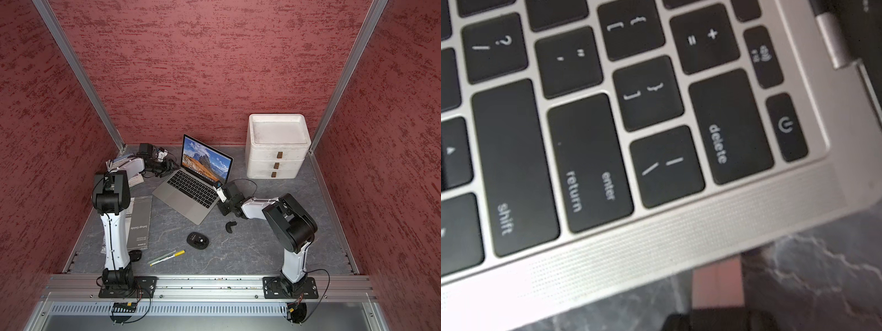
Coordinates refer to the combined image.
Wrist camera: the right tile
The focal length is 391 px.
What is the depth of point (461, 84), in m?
0.100
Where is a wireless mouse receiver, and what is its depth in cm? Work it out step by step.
Pixel: (717, 284)
Edges: (691, 286), (743, 281)
Span in the image = sqrt((743 - 691)^2 + (286 - 281)^2) = 52 px
Real span: about 1.2 cm
Depth = focal length * real span / span in the image = 391 * 1.2 / 52 = 9.0 cm
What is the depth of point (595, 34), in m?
0.104
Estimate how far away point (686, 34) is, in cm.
10.3
